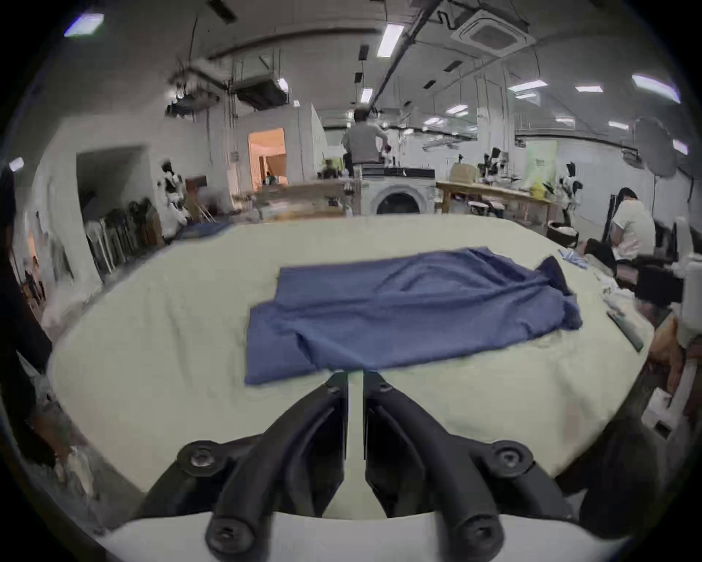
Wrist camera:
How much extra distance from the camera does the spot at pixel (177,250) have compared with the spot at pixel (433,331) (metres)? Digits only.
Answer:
0.403
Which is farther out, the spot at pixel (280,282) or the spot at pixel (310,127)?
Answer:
spot at pixel (310,127)
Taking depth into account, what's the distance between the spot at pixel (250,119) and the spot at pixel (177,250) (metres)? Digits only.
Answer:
6.346
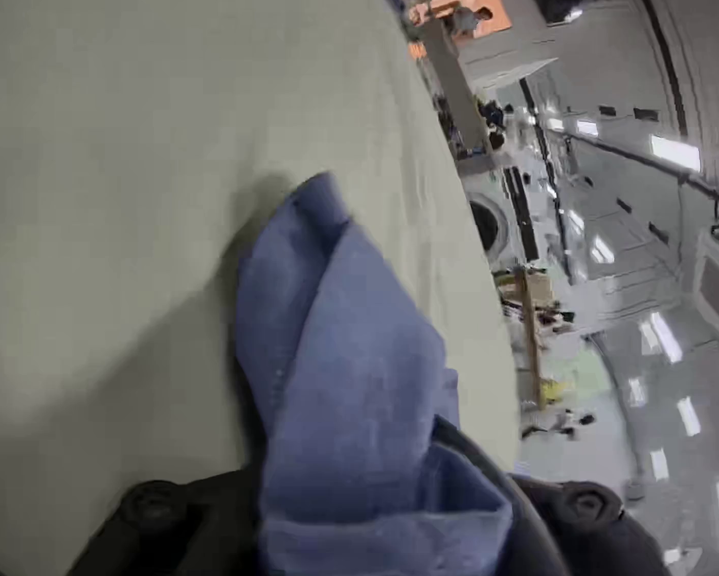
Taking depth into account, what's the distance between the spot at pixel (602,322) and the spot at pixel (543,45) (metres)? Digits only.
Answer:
6.310
